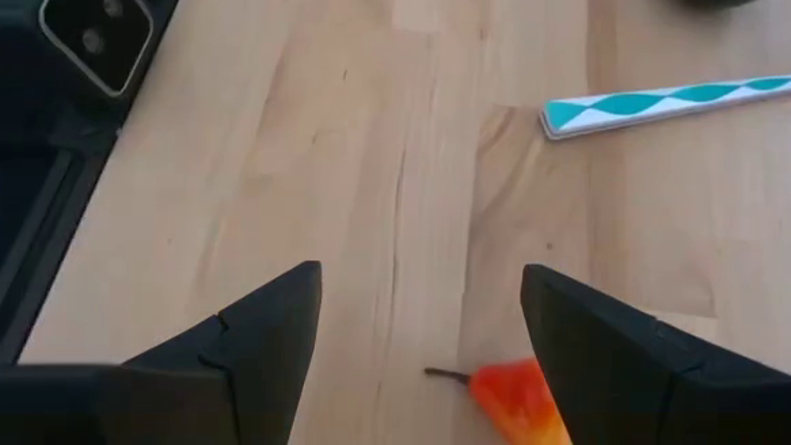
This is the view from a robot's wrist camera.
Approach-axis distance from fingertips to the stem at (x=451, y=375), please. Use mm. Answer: About 25 mm along the axis.
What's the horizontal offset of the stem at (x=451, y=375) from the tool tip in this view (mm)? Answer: Best guess: 11 mm to the right.
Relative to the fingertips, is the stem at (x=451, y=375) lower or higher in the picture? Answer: In the picture, the stem at (x=451, y=375) appears lower than the fingertips.
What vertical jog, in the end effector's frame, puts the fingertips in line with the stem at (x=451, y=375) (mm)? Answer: You need 52 mm down.
